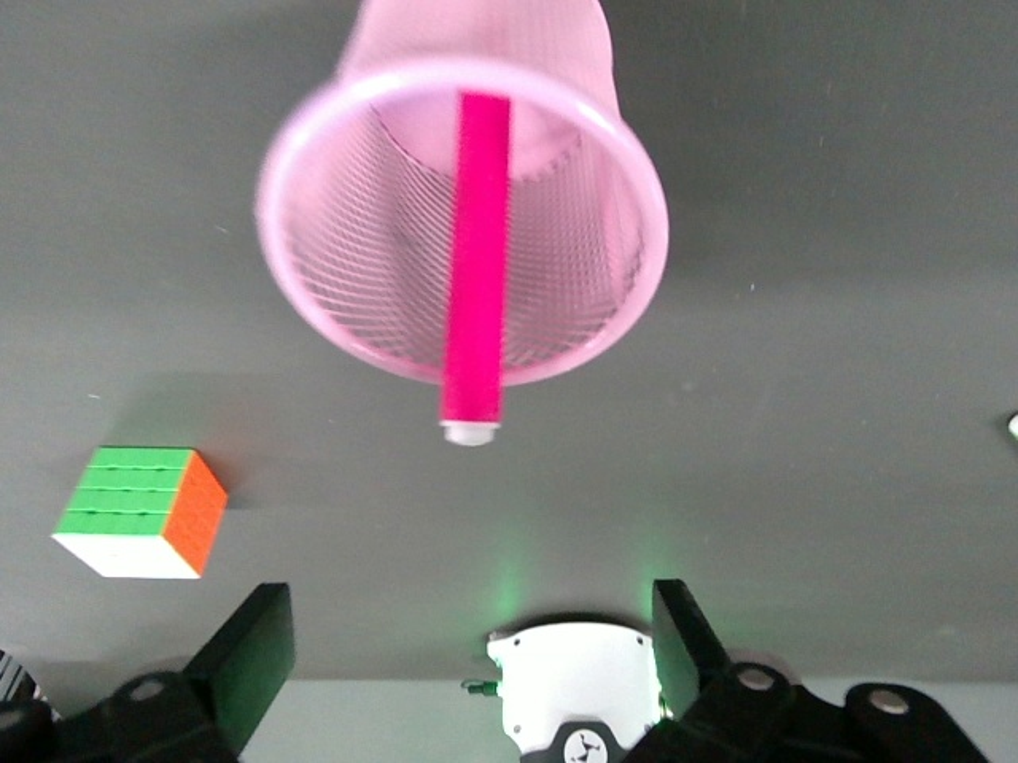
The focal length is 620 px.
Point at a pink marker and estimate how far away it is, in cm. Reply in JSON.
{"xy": [474, 263], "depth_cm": 15.4}
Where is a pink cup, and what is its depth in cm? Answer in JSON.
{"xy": [374, 256], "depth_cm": 18.3}
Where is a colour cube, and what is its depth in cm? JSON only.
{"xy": [143, 514], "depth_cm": 35.1}
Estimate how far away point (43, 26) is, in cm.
19.1
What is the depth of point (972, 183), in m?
0.23
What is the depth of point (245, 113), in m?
0.21
